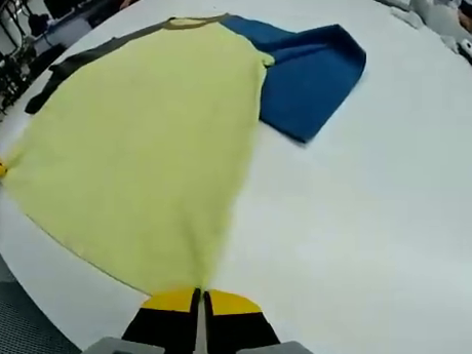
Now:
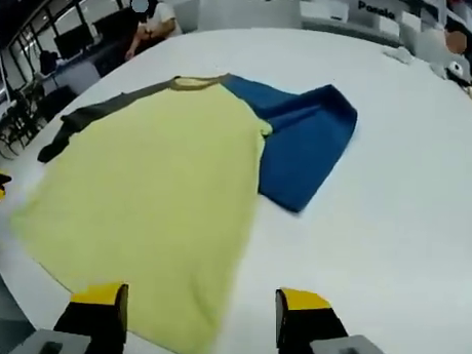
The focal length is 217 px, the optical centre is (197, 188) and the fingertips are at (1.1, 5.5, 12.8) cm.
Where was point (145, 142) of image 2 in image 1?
[135, 78]
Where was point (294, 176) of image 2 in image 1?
[298, 109]
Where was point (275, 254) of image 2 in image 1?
[278, 187]
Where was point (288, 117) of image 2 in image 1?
[292, 51]
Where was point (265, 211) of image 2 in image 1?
[267, 140]
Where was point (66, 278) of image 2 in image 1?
[54, 228]
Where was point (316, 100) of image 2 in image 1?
[322, 38]
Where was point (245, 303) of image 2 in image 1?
[242, 242]
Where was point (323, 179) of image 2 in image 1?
[330, 114]
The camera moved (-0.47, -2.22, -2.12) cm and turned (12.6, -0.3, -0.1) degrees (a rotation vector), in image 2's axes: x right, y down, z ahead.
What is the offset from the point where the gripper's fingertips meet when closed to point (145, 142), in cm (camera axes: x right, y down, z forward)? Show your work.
Same point in image 1: (135, 78)
Lens distortion: too large to triangulate
Depth ≈ 30.8 cm
Right of the camera ≈ -7.8 cm
Down from the camera ≈ -6.9 cm
From the fingertips = (right, down, depth) - fingertips = (-7.8, -6.9, 30.8) - (1.1, 5.5, 12.8) = (-8.9, -12.4, 18.0) cm
Would closing now pinch that exact spot? no
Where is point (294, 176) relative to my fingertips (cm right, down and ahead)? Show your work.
Same point in image 1: (298, 109)
Lens distortion: too large to triangulate
Depth ≈ 20.7 cm
Right of the camera ≈ 9.9 cm
Down from the camera ≈ -1.2 cm
From the fingertips = (right, down, depth) - fingertips = (9.9, -1.2, 20.7) - (1.1, 5.5, 12.8) = (8.8, -6.7, 7.9) cm
Would closing now pinch that exact spot? no
